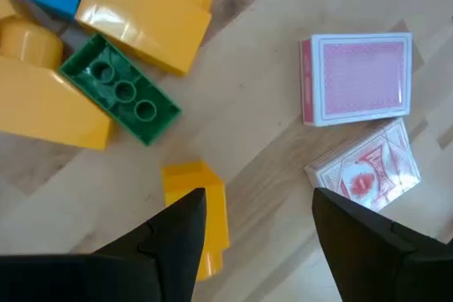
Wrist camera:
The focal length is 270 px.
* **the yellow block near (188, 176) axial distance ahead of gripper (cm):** 5.4
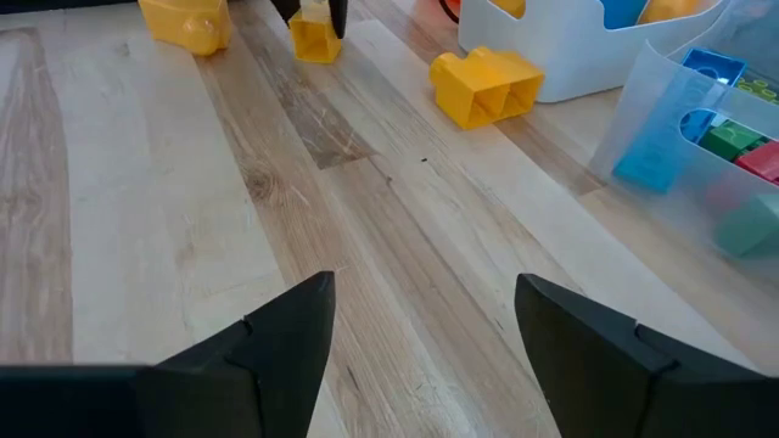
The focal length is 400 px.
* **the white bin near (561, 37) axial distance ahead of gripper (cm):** 19.8
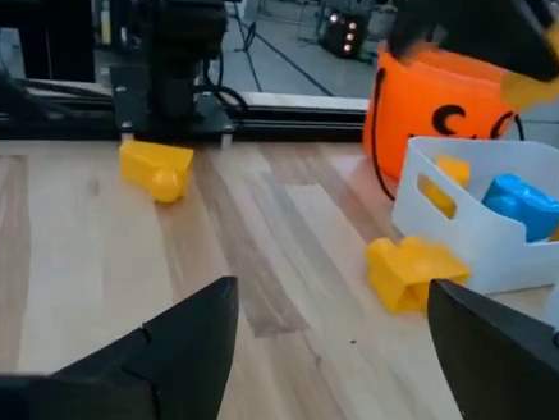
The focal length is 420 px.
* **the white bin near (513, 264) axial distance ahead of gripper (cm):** 20.0
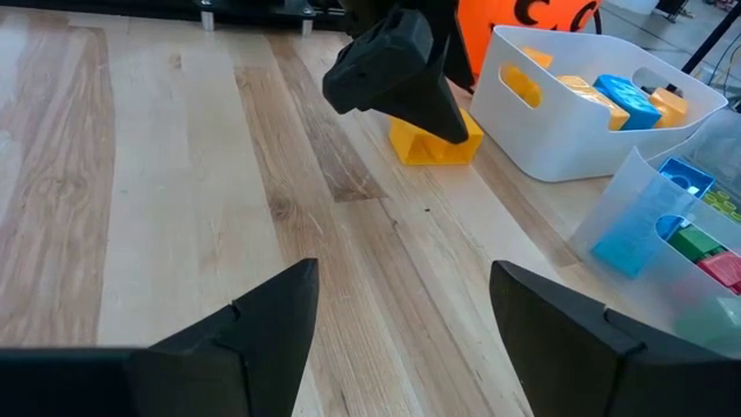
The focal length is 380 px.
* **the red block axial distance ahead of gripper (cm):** 8.9
